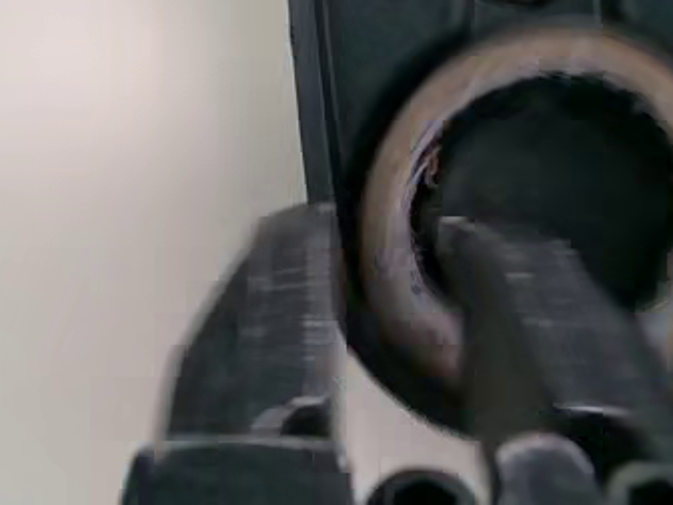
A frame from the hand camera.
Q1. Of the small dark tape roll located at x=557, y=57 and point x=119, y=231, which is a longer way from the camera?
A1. Point x=119, y=231.

